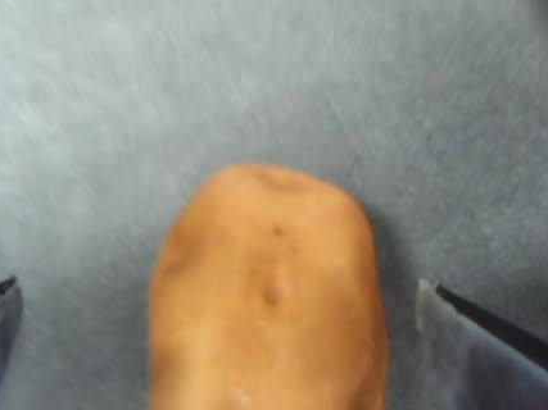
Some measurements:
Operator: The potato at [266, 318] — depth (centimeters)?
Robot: 12.6 cm
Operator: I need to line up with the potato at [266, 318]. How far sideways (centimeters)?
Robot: right by 0.8 cm
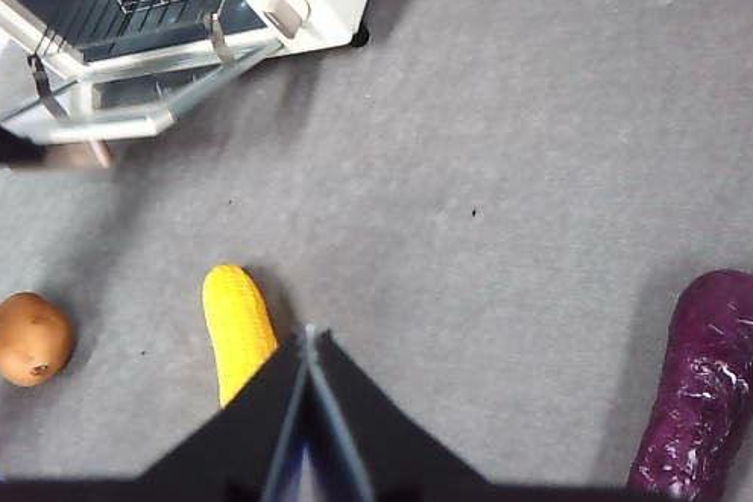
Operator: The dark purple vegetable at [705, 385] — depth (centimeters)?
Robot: 28.5 cm
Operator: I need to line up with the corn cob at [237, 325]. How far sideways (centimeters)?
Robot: left by 5.0 cm
